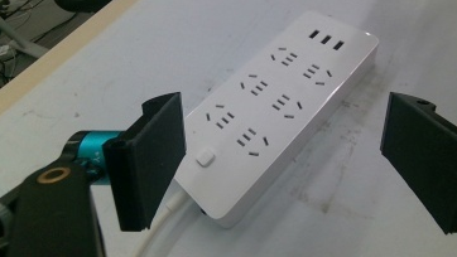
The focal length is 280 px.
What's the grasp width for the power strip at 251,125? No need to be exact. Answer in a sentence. The width across the power strip at 251,125 works out to 88mm.
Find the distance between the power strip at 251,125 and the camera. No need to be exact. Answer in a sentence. The power strip at 251,125 sits 222mm from the camera.
